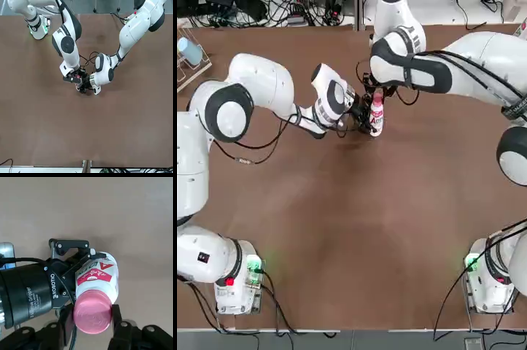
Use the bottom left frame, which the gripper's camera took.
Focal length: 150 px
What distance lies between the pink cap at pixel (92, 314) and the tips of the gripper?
0.6 inches
